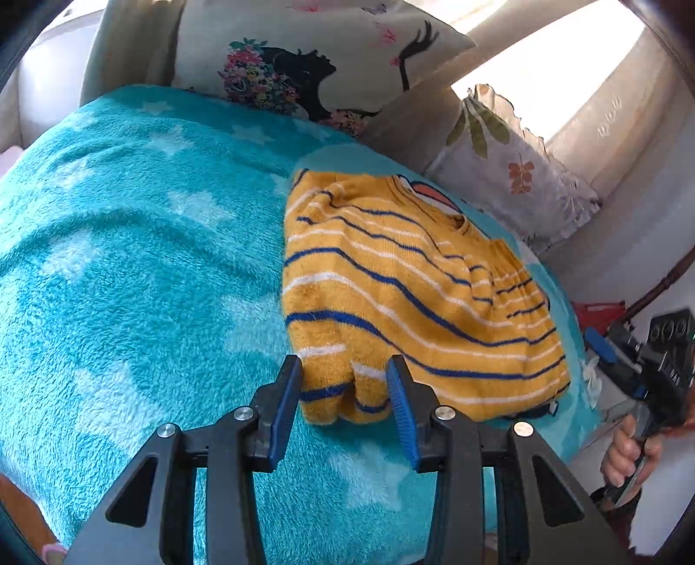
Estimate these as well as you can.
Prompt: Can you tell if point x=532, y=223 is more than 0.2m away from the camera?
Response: yes

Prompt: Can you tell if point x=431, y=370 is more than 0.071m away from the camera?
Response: yes

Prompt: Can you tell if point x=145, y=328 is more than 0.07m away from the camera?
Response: yes

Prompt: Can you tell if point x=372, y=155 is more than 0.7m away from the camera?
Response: no

